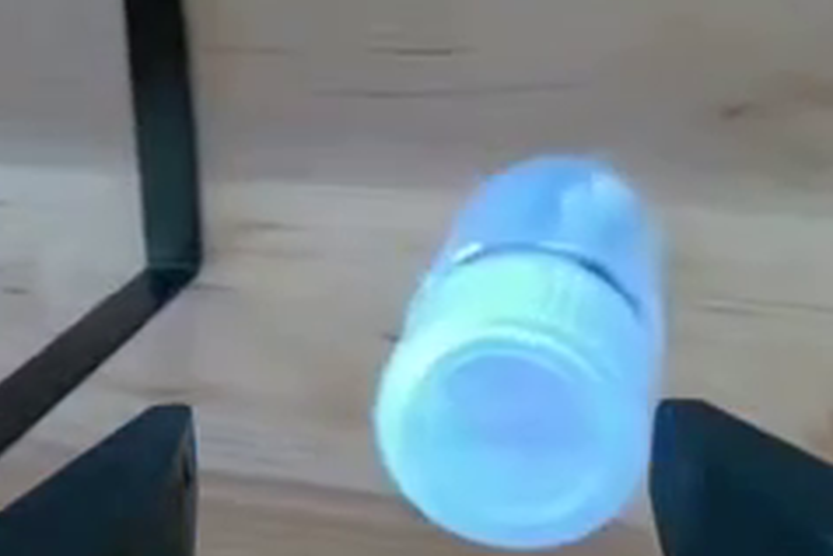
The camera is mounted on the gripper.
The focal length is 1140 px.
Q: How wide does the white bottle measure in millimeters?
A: 30 mm
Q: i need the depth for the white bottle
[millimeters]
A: 127 mm
